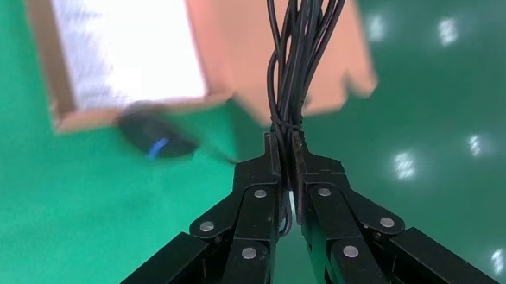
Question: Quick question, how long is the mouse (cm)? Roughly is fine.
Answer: 7 cm.

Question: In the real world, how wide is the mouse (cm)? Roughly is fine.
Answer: 5 cm.

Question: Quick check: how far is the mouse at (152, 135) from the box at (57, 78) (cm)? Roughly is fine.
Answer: 10 cm.

